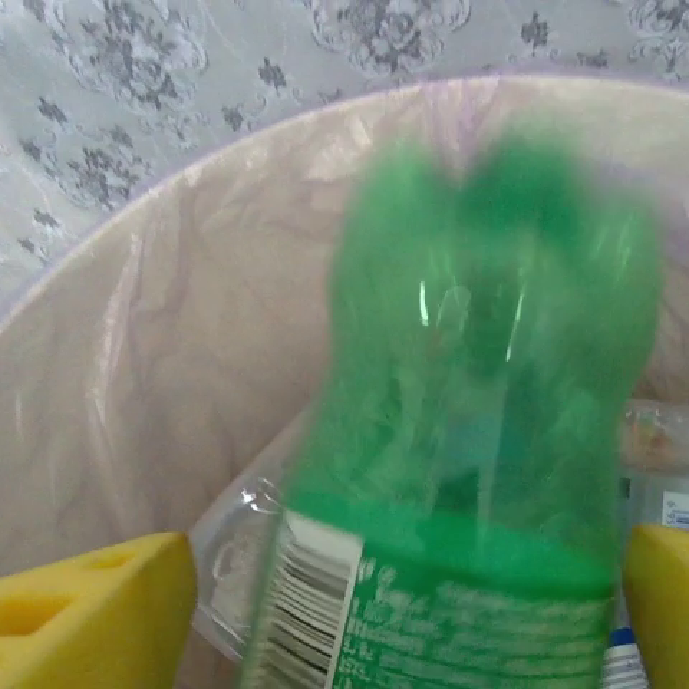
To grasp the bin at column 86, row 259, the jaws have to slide left.
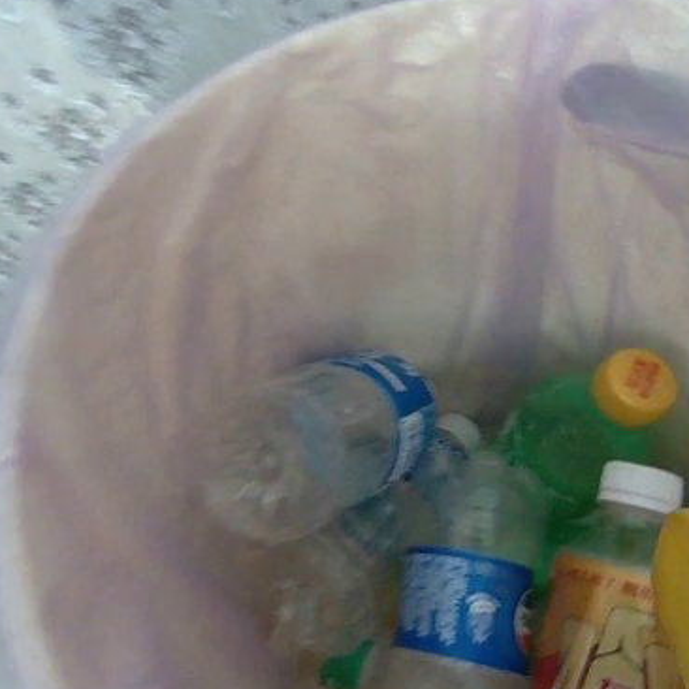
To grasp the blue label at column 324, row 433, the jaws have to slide right.
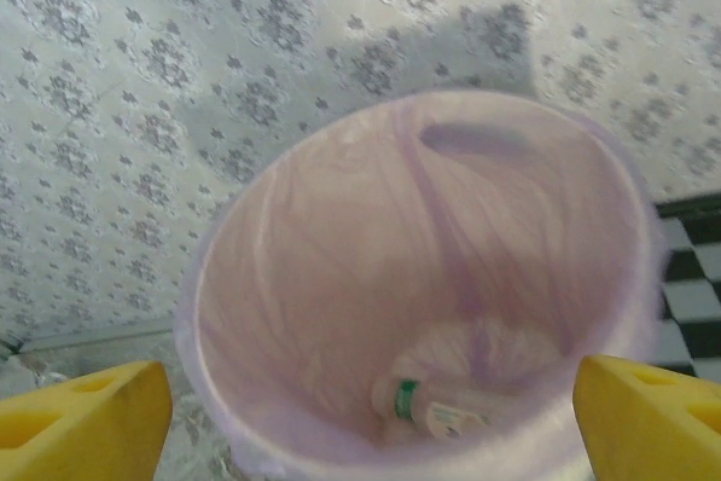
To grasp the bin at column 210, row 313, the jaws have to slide left.
